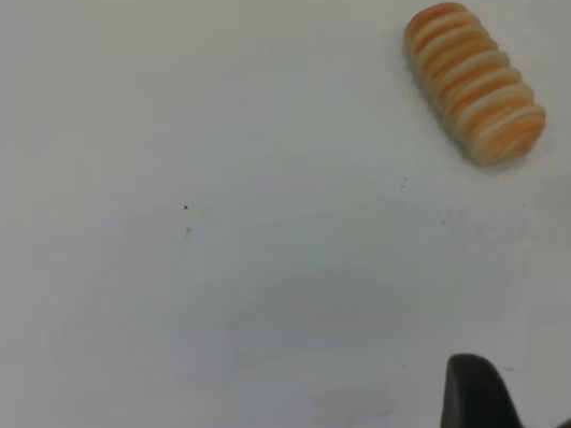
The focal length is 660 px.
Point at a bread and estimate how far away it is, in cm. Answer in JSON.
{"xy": [481, 98], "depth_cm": 47.8}
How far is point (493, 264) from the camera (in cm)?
46.5
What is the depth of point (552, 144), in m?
0.504
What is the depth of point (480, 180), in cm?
49.5
